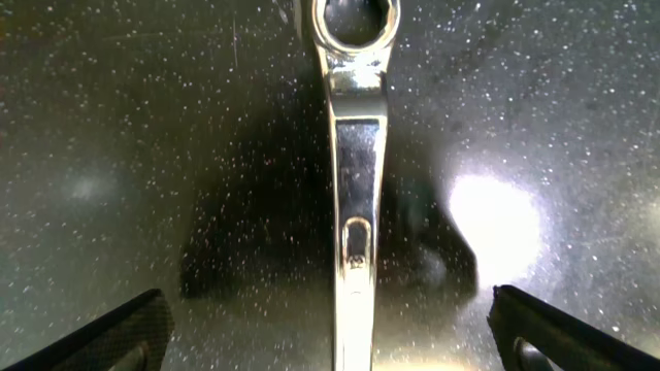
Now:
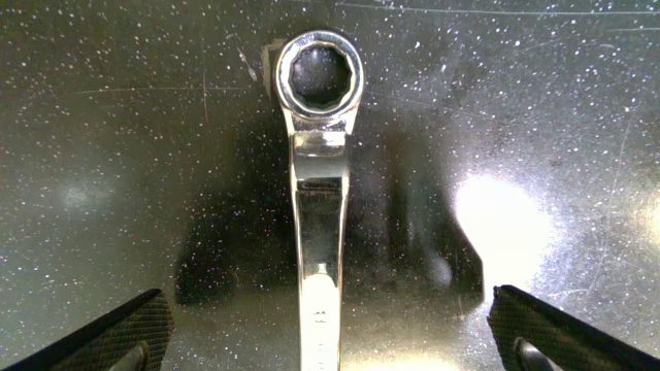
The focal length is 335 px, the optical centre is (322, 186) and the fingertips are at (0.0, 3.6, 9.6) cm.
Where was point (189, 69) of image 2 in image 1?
[218, 11]
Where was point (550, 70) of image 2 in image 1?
[587, 7]
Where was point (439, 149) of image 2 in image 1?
[472, 93]
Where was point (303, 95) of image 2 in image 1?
[336, 35]
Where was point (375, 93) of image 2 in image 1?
[408, 34]
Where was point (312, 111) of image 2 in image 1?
[348, 49]
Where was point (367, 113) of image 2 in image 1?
[400, 55]
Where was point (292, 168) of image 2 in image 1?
[330, 108]
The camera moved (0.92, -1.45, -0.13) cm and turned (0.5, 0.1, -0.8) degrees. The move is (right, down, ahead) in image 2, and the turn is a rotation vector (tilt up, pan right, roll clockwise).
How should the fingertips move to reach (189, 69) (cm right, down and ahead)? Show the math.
In image 1: (218, 11)
Lens distortion: small
Corrected for the turn = (218, 11) rotated by (-0.5, -0.1, 0.8) degrees = (220, 13)
Parallax in y = 13 - 69 = -56 px
Pixels from centre = 13 - 186 = -173 px
Depth = (focal length * move down - pixels from centre * move ahead) / parallax = (335 * (-1.45) - (-173) * (-0.13)) / (-56) = (-485.75 - 22.49) / (-56) = -508.24 / (-56) = 9.1 cm
Right of the camera = (x - centre x) * depth / focal length = (189 - 322) * 9.1 / 335 = -3.6 cm
Down from the camera = (y - centre y) * depth / focal length = (69 - 186) * 9.1 / 335 = -3.2 cm
Offset = (right, down, depth) - fingertips = (-3.6, -3.2, 9.1) - (0.0, 3.6, 9.6) = (-3.6, -6.8, -0.5) cm
Would closing now pinch that exact spot? no
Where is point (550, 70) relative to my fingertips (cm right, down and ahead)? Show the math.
In image 1: (587, 7)
Lens distortion: small
Corrected for the turn = (587, 7) rotated by (-0.5, -0.1, 0.8) degrees = (587, 15)
Parallax in y = 15 - 70 = -55 px
Pixels from centre = 15 - 186 = -171 px
Depth = (focal length * move down - pixels from centre * move ahead) / parallax = (335 * (-1.45) - (-171) * (-0.13)) / (-55) = (-485.75 - 22.23) / (-55) = -507.98 / (-55) = 9.2 cm
Right of the camera = (x - centre x) * depth / focal length = (550 - 322) * 9.2 / 335 = 6.3 cm
Down from the camera = (y - centre y) * depth / focal length = (70 - 186) * 9.2 / 335 = -3.2 cm
Offset = (right, down, depth) - fingertips = (6.3, -3.2, 9.2) - (0.0, 3.6, 9.6) = (6.3, -6.8, -0.4) cm
Would closing now pinch that exact spot? no
